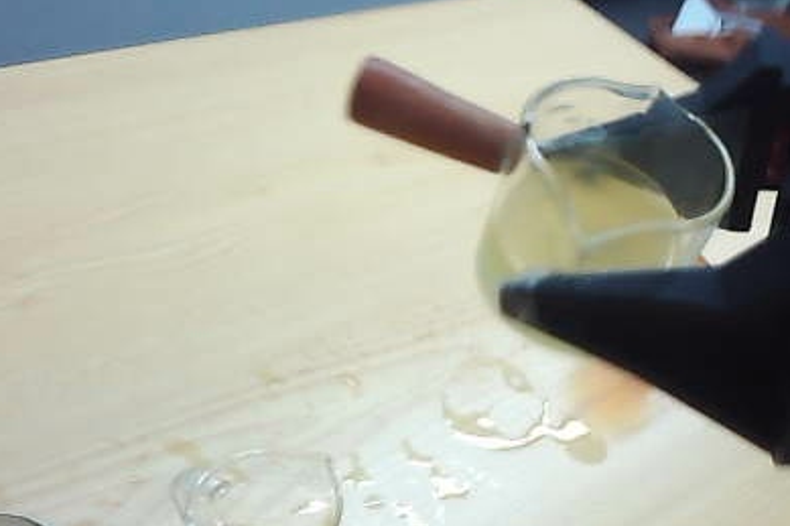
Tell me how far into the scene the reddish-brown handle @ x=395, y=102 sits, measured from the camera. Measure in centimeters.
Approximately 24.7cm.
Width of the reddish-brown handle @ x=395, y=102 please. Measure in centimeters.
Approximately 1.6cm.
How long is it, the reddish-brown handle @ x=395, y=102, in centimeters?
Approximately 4.8cm.
